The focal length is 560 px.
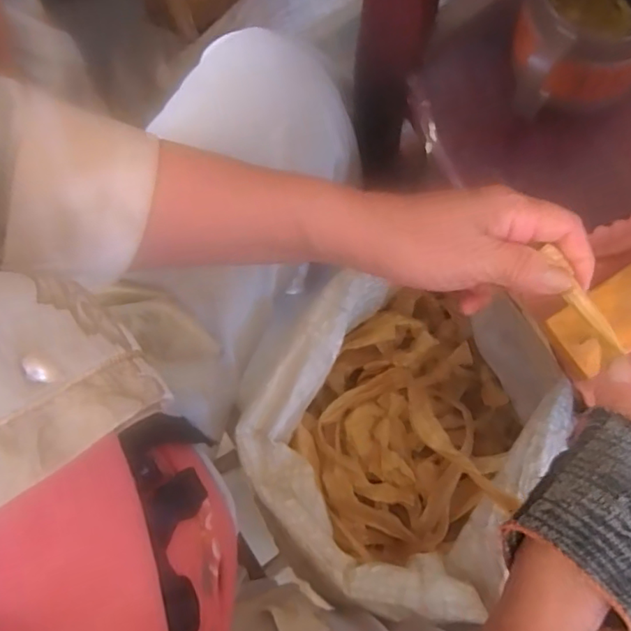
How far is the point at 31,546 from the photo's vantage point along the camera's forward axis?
20.7 cm

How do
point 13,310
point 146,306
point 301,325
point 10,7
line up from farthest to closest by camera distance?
point 10,7
point 301,325
point 146,306
point 13,310

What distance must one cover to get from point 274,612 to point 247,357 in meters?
0.207

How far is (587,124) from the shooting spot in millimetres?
387

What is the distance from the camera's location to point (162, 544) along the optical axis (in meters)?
0.296

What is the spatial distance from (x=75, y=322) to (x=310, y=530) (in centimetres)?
25.5

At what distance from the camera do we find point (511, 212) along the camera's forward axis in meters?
0.285

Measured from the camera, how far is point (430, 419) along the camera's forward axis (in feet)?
1.530

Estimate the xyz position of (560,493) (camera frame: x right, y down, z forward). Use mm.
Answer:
(110, 80, 240)

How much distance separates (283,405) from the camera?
42.8 cm

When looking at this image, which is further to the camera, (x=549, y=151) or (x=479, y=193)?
(x=549, y=151)

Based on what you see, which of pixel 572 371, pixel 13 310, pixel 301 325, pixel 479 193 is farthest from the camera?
pixel 301 325

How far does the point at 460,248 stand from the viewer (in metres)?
0.278

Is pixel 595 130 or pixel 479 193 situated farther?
pixel 595 130

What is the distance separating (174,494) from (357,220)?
0.177m

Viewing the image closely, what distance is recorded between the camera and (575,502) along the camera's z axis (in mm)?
234

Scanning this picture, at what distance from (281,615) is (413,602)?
0.093m

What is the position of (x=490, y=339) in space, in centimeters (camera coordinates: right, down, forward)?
(18.0, 2.5, 55.9)

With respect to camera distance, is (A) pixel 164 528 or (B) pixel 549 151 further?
(B) pixel 549 151

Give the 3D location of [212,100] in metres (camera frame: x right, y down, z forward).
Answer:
(-0.075, -0.159, 0.430)

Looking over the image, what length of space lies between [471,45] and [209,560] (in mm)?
405

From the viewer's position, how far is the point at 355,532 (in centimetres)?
52.6

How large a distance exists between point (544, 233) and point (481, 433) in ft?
1.053
